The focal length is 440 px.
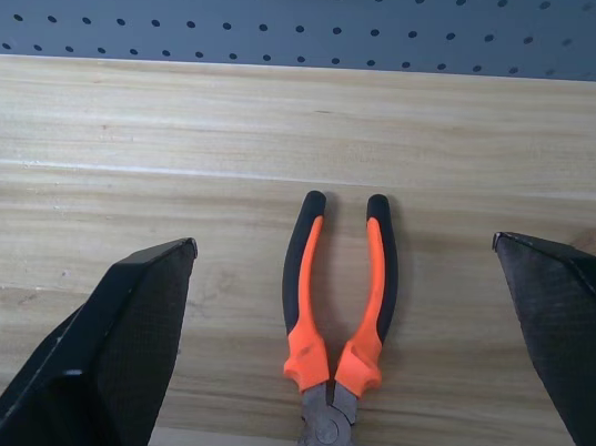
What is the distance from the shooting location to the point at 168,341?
0.287ft

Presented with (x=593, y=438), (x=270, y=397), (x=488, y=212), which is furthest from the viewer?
(x=488, y=212)

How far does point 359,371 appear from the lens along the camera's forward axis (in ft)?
0.59

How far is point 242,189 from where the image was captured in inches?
10.15

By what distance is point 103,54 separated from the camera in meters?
0.32

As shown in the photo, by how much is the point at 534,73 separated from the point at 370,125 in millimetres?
129

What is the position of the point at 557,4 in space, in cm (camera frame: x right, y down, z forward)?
(16.1, -13.5, 26.1)

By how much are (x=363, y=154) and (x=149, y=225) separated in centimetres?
13.3

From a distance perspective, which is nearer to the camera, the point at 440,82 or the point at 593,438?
the point at 593,438

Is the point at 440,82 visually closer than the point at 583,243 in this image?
No

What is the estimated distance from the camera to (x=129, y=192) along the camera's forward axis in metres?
0.26

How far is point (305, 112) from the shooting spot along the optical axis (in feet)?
0.95

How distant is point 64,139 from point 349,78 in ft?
0.64

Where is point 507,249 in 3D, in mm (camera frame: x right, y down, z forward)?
(49, 6, 100)

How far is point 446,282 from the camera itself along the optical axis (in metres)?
0.22

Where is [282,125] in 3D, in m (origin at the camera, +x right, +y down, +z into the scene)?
(-0.010, -0.063, 0.283)

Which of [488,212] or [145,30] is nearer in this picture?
[488,212]

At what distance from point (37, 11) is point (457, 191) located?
11.75 inches

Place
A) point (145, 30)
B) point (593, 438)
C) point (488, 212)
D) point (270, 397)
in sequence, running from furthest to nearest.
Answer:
point (145, 30) → point (488, 212) → point (270, 397) → point (593, 438)

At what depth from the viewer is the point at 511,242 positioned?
9.9cm

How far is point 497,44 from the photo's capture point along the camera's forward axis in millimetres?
287

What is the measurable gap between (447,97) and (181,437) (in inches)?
10.12

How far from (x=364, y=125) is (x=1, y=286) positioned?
8.94 inches
